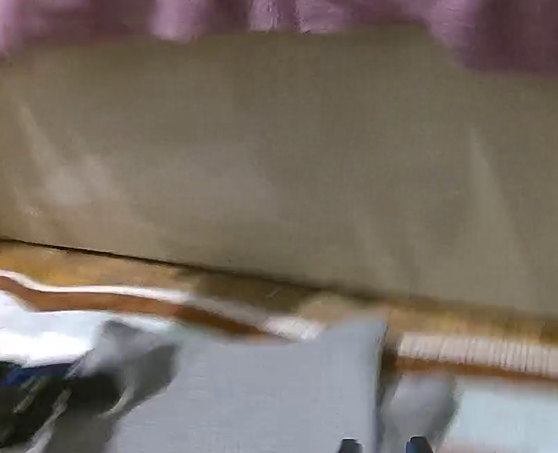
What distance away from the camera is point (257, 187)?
0.295 metres

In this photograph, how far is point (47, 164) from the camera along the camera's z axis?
40.5 centimetres

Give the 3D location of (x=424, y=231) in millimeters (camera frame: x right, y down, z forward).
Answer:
(72, 2, 250)

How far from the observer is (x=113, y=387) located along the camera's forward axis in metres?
0.287

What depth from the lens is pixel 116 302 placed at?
38.4 cm

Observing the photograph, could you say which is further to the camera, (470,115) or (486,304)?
(486,304)

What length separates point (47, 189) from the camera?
0.429 m

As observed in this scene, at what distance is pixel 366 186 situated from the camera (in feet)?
0.828

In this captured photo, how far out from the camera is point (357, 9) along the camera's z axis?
18.4 cm

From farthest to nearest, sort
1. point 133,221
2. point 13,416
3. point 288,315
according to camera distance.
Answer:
1. point 133,221
2. point 288,315
3. point 13,416

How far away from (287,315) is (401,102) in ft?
0.522

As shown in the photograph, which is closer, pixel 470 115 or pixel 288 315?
pixel 470 115

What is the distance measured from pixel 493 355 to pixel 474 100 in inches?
5.40

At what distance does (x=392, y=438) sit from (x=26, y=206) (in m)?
0.419

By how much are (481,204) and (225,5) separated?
14.4 centimetres

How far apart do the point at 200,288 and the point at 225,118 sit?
138mm

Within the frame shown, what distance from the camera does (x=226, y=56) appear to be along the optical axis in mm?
244

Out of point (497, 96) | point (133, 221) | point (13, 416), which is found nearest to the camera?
point (497, 96)

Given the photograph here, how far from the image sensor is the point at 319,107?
237mm

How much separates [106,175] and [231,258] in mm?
116

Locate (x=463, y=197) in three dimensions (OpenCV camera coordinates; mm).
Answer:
(83, -15, 224)

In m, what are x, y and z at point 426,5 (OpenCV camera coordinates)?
(0.047, -0.080, 0.166)
